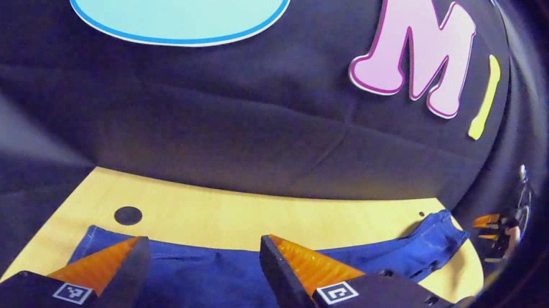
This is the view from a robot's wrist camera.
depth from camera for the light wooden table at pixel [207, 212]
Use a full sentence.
The picture puts the light wooden table at pixel [207, 212] at a depth of 0.428 metres.
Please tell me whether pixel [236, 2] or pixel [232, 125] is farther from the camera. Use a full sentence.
Of pixel [236, 2] and pixel [232, 125], the one with the larger depth is pixel [232, 125].
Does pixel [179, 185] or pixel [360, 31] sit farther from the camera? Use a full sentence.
In terms of distance to the camera, between pixel [179, 185] and pixel [360, 31] the larger belongs to pixel [179, 185].
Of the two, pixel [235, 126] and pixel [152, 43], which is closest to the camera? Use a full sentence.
Of pixel [235, 126] and pixel [152, 43], the camera is closer to pixel [152, 43].
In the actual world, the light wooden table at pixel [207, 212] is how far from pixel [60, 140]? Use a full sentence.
A straight line from the light wooden table at pixel [207, 212] to pixel [60, 140] would be 0.344 metres long.
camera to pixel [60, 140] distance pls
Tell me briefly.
In camera coordinates, pixel [60, 140] has a depth of 0.298 metres.
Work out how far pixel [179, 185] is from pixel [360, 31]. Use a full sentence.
A string stretched from pixel [179, 185] to pixel [360, 31] would measure 0.466 metres.
